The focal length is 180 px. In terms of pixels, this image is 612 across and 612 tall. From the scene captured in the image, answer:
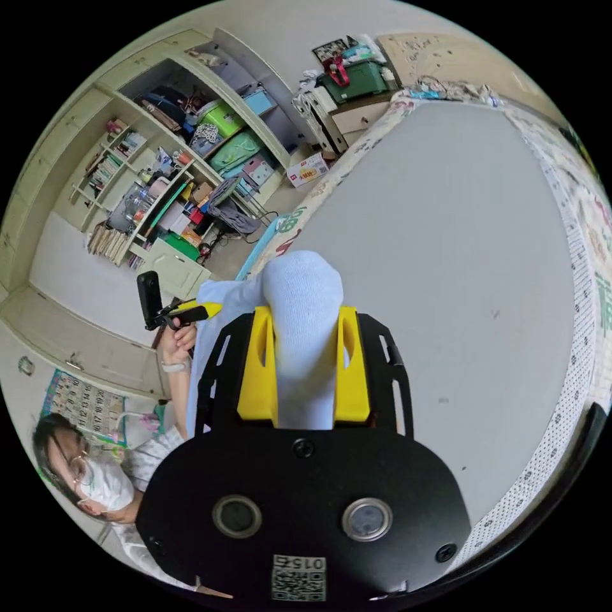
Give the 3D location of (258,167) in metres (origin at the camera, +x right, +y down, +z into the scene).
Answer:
(-0.655, -1.940, 1.948)

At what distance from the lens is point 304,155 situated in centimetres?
216.7

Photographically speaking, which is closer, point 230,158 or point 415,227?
point 415,227

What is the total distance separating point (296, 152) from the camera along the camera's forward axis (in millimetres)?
2074

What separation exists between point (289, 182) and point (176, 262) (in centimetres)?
174.6

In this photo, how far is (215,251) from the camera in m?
2.336

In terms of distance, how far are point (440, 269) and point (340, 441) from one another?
244 millimetres

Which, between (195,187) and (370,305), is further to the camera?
(195,187)

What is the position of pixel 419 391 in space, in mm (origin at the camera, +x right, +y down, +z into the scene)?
(118, 84, 156)

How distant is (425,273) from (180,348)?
47.4 centimetres

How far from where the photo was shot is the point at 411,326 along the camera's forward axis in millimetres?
190

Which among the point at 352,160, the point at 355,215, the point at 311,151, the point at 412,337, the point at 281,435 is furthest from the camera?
the point at 311,151

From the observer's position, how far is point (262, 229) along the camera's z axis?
5.998 feet

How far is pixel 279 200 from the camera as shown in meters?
1.938

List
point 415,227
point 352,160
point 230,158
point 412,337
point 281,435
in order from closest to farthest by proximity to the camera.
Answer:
point 281,435
point 412,337
point 415,227
point 352,160
point 230,158

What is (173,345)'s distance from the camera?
323mm

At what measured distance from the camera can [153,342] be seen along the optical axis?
7.324 feet

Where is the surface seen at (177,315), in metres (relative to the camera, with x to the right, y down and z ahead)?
(-0.235, 0.008, 0.278)

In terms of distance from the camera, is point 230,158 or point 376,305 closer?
point 376,305

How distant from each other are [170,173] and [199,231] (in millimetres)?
880

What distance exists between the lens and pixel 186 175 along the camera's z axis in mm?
1441

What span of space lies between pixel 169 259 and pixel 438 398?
93.00 inches

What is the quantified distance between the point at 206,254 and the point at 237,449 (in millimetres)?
2907
